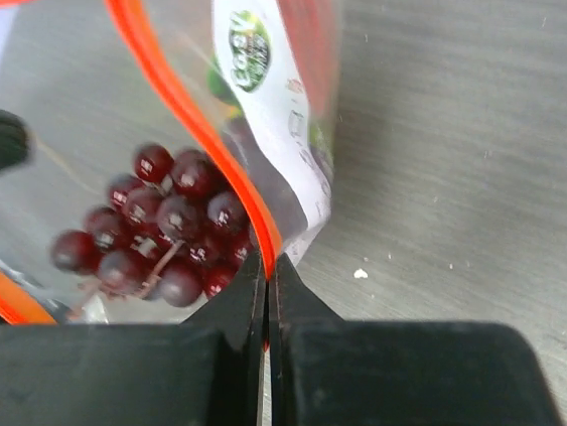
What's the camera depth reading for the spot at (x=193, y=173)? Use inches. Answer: 6.7
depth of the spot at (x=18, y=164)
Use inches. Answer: 6.0
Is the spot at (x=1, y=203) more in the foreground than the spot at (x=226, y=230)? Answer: no
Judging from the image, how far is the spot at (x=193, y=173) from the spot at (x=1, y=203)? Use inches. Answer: 19.2
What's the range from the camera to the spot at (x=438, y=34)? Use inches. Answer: 12.1
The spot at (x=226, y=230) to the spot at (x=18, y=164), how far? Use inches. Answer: 3.4
